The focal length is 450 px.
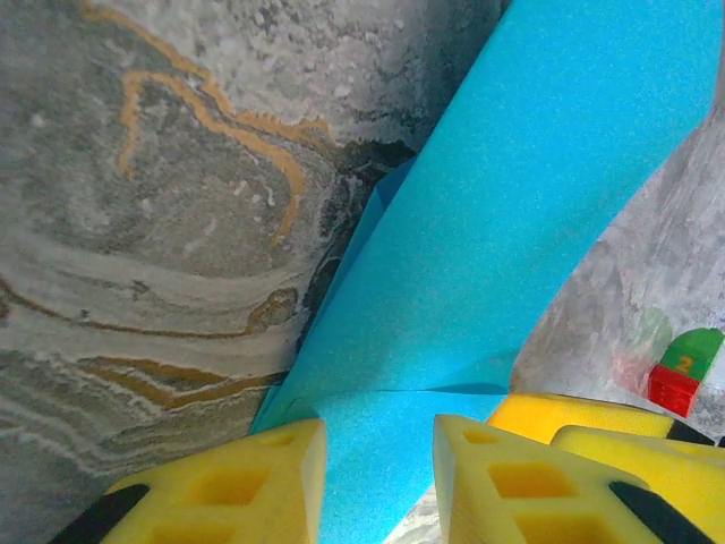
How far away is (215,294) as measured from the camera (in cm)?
6.6

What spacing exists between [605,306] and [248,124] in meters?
0.198

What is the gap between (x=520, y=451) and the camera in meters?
0.072

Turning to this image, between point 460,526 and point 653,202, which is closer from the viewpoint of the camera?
point 460,526

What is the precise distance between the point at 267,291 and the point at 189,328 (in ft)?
0.043

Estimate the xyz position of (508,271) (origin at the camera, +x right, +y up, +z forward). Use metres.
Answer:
(0.038, 0.000, 0.119)

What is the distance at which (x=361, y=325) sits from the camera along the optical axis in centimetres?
8.7

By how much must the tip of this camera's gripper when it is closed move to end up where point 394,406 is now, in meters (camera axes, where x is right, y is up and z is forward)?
(0.005, 0.003, 0.013)

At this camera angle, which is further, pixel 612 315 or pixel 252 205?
pixel 612 315

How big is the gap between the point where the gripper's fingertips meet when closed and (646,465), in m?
0.058

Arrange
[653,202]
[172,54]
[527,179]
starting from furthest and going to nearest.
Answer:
[653,202] > [527,179] > [172,54]

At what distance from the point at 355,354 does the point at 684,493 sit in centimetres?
7.1

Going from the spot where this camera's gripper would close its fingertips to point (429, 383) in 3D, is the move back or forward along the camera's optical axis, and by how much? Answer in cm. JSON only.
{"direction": "forward", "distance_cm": 2.1}

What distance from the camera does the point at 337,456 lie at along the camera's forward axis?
0.321ft

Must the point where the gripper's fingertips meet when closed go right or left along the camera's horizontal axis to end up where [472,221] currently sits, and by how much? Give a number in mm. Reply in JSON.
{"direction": "right", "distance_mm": 22}

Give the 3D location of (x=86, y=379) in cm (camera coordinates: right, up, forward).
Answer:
(-3.6, -1.4, 5.7)

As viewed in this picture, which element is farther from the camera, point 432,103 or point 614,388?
point 614,388

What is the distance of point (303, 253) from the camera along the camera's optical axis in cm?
7.4

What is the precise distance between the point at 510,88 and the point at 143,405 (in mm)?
89

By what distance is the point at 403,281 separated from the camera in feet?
0.299

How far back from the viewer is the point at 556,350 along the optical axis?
18.1 centimetres

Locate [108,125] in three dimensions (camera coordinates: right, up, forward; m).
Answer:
(-0.029, 0.016, 0.049)

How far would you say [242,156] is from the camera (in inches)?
2.41

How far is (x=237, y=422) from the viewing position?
77mm

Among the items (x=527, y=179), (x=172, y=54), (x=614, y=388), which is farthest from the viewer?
(x=614, y=388)

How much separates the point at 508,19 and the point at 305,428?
0.087 metres
